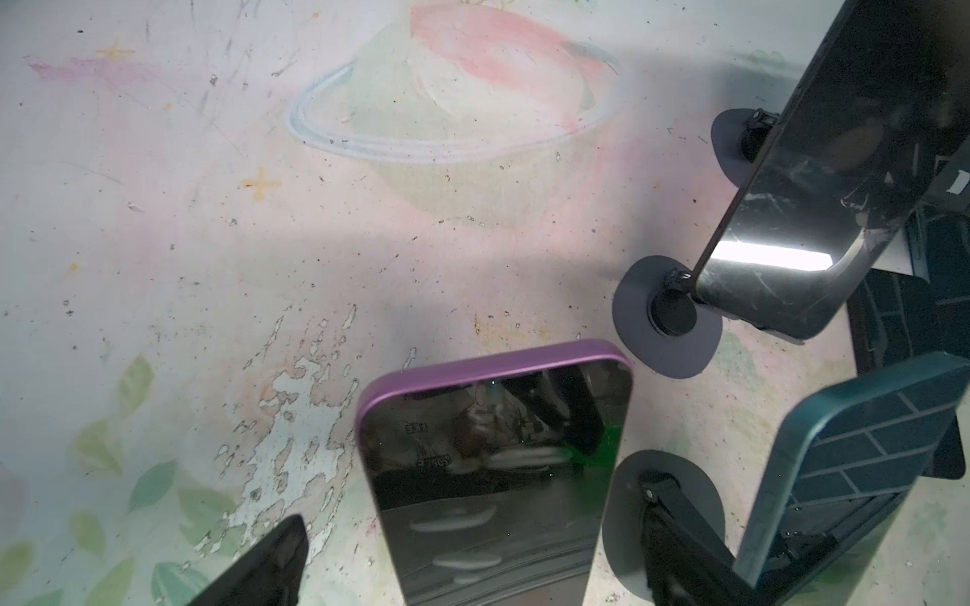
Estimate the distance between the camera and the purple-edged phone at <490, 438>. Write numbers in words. Nine centimetres
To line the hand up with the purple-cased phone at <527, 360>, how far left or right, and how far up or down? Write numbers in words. Right: one centimetre and up: five centimetres
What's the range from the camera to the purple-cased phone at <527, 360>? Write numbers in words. Eight centimetres
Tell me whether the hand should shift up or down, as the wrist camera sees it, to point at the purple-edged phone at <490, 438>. Up
